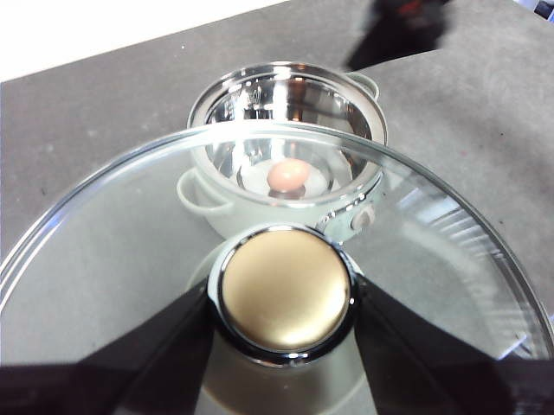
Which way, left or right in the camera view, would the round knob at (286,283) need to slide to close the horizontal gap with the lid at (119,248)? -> left
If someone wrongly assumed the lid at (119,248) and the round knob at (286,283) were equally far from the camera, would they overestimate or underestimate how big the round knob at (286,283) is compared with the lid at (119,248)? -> overestimate
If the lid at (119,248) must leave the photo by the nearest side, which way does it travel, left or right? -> left
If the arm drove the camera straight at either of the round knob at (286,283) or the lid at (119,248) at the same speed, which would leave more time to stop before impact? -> the lid
